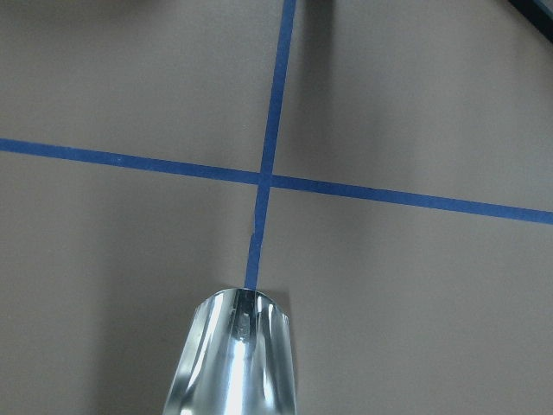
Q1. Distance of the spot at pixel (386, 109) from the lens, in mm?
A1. 331

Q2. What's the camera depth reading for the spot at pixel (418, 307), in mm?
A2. 330

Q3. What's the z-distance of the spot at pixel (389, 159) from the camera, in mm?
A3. 331

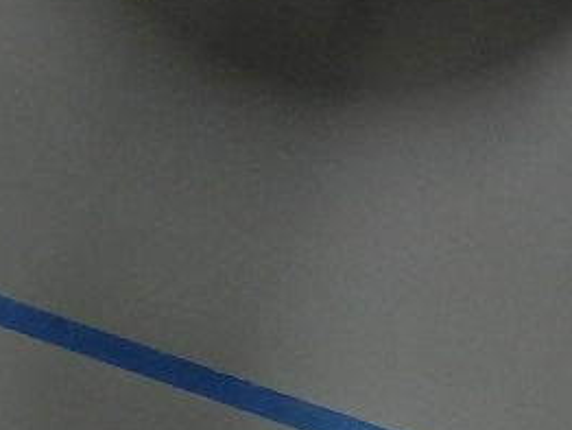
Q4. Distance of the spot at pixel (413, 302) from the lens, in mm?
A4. 340

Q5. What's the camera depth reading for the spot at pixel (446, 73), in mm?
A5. 341

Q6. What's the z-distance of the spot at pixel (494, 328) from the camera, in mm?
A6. 339

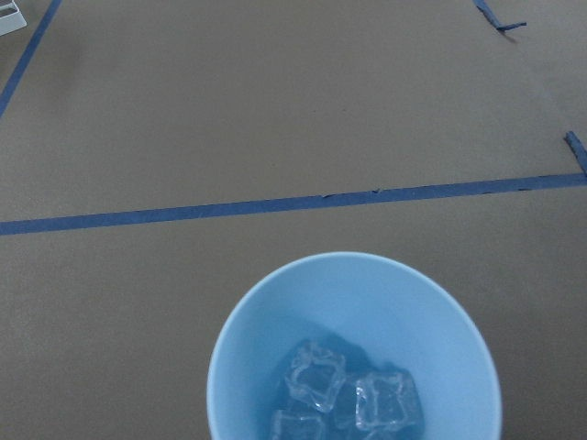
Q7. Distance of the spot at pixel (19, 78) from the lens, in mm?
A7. 345

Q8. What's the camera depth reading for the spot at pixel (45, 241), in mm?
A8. 248

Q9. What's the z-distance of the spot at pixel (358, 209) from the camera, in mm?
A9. 253

